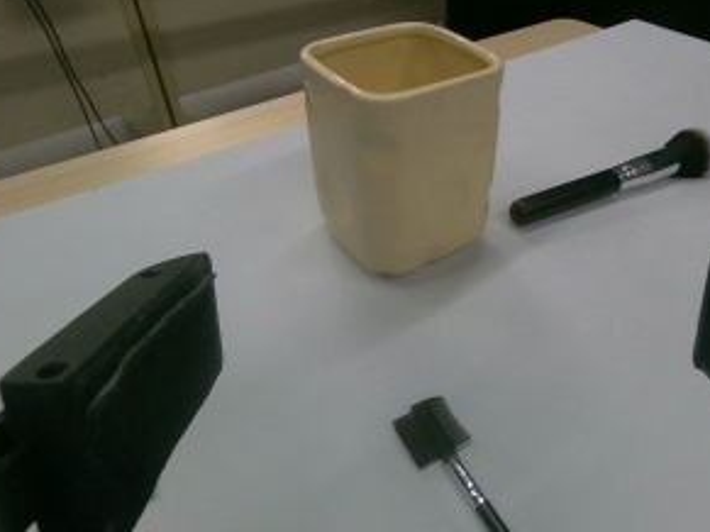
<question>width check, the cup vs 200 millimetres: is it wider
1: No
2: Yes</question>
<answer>1</answer>
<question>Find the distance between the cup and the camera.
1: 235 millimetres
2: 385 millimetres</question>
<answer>1</answer>
